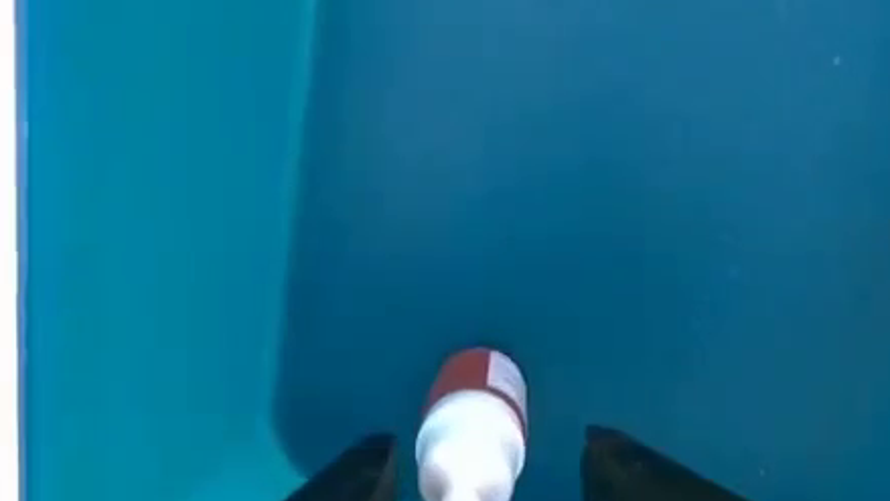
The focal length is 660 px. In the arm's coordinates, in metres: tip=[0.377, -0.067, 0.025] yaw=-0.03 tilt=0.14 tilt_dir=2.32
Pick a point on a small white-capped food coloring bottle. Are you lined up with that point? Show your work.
Small white-capped food coloring bottle: at (469, 439)
Spot straight below the gripper: (483, 445)
Offset right in the image ~ -0.001 m
Offset up in the image ~ 0.007 m
Image right, in the arm's axes = (cos(yaw), sin(yaw)) = (cos(-0.03), sin(-0.03)) = (1.000, -0.030)
Image up, in the arm's axes = (-sin(yaw), cos(yaw)) = (0.030, 1.000)
Move = offset right * image right + offset up * image up = -0.001 * (1.000, -0.030) + 0.007 * (0.030, 1.000) = (-0.001, 0.007) m
New position = tip + move = (0.377, -0.067) + (-0.001, 0.007) = (0.376, -0.060) m
Length of the move = sqrt((-0.001)**2 + 0.007**2) = 0.007 m
Lined up (within 0.02 m)? 0.007 < 0.02, so yes
